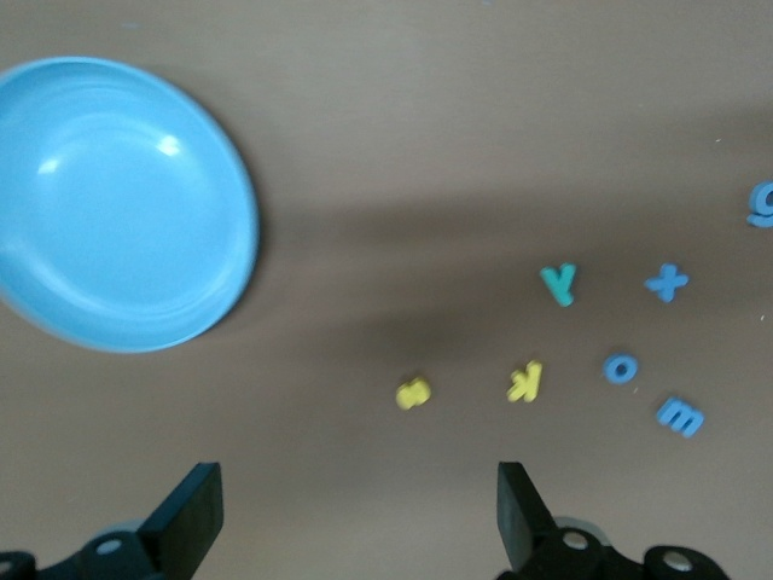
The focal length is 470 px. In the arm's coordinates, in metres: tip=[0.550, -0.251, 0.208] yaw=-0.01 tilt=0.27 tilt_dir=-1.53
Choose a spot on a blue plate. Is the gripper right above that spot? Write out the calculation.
Blue plate: at (129, 212)
Spot straight below the gripper: (372, 280)
Error right in the picture: about -0.172 m
Error up in the picture: about 0.058 m
Picture right, in the arm's axes = (cos(yaw), sin(yaw)) = (cos(-0.01), sin(-0.01)) = (1.000, -0.010)
Picture up, in the arm's axes = (-sin(yaw), cos(yaw)) = (0.010, 1.000)
Move = error right * picture right + error up * picture up = -0.172 * (1.000, -0.010) + 0.058 * (0.010, 1.000) = (-0.171, 0.060) m
New position = tip + move = (0.550, -0.251) + (-0.171, 0.060) = (0.379, -0.191) m
Length of the move = sqrt((-0.171)^2 + 0.060^2) = 0.181 m
Lined up (within 0.02 m)? 0.181 >= 0.02, so no
